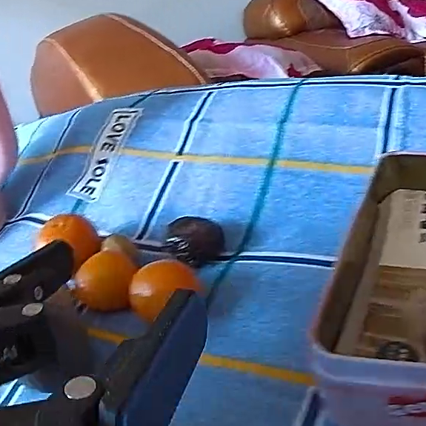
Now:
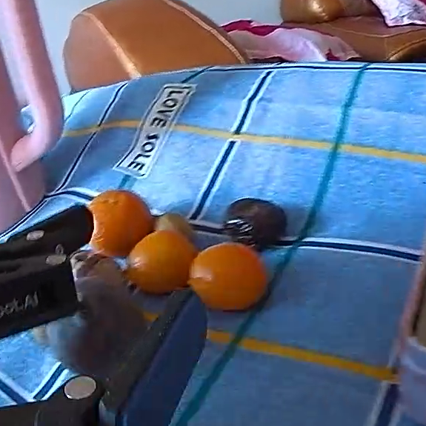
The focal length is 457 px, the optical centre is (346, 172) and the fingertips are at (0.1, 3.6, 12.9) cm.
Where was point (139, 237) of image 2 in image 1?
[85, 258]
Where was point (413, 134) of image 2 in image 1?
[346, 146]
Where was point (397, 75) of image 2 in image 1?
[331, 89]
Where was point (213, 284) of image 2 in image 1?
[150, 300]
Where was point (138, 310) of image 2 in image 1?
[85, 329]
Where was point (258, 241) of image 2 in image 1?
[197, 258]
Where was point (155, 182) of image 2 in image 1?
[104, 205]
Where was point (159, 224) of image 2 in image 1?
[105, 245]
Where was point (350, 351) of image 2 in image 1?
[277, 359]
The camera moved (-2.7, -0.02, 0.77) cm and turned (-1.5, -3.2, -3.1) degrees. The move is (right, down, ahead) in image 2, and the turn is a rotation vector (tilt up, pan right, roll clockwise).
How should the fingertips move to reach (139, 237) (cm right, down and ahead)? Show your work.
Same point in image 1: (85, 258)
Lens distortion: too large to triangulate
Depth by eye ≈ 25.0 cm
Right of the camera ≈ -12.3 cm
Down from the camera ≈ 3.8 cm
Offset = (right, down, depth) - fingertips = (-12.3, 3.8, 25.0) - (0.1, 3.6, 12.9) = (-12.4, 0.2, 12.1) cm
Between the fingers? no
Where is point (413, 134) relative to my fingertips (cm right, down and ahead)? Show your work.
Same point in image 1: (346, 146)
Lens distortion: small
Without the rotation = (346, 146) rotated by (1.5, 3.2, 3.1) degrees = (373, 135)
Shift in x = 373 - 413 = -40 px
Pixels from centre = 373 - 346 = 27 px
Depth = (focal length · move right - pixels from centre · move ahead) / shift = (457 · (-2.7) - 27 · 0.77) / (-40) = (-1233.9 - 20.79) / (-40) = -1254.69 / (-40) = 31.4 cm
Right of the camera = (x - centre x) · depth / focal length = (413 - 346) · 31.4 / 457 = 4.6 cm
Down from the camera = (y - centre y) · depth / focal length = (134 - 172) · 31.4 / 457 = -2.6 cm
Offset = (right, down, depth) - fingertips = (4.6, -2.6, 31.4) - (0.1, 3.6, 12.9) = (4.5, -6.2, 18.5) cm
Between the fingers? no
